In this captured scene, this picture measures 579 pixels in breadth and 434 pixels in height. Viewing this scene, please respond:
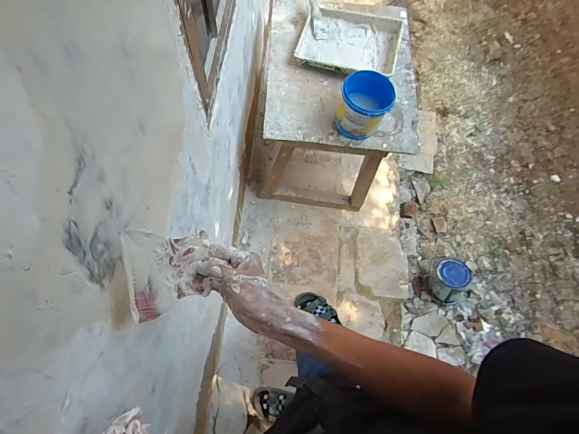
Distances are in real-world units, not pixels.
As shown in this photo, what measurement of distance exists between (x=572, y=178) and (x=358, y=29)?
1630 millimetres

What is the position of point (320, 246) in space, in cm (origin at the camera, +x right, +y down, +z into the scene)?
(13.9, 13.6, 165.2)

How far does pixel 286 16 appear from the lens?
144.2cm

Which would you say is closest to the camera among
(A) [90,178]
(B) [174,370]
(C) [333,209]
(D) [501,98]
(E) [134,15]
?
(A) [90,178]

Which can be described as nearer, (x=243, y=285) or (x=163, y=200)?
(x=243, y=285)

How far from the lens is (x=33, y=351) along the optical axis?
0.32m

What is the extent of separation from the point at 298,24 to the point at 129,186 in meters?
1.20

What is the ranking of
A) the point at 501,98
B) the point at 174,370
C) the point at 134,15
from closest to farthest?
the point at 134,15 → the point at 174,370 → the point at 501,98

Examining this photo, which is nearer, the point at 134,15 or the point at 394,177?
the point at 134,15

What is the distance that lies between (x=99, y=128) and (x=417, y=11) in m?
2.70

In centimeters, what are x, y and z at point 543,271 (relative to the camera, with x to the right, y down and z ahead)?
(129.1, 27.6, 187.7)

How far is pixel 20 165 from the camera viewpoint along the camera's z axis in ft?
0.91

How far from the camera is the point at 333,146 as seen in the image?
1254mm

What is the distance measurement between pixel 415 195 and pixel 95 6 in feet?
5.96

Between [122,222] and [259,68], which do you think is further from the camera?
[259,68]

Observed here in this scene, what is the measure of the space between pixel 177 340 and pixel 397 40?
1267mm

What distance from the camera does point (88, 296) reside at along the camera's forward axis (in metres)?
0.40

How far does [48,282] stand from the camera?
0.33 m

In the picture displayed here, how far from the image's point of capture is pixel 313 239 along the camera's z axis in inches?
65.36

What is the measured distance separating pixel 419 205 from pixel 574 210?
0.91 metres

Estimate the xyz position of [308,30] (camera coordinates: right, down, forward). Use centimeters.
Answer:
(7.2, -70.8, 136.9)

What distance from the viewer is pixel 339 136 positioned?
1.23 meters

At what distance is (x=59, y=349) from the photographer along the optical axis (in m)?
0.36
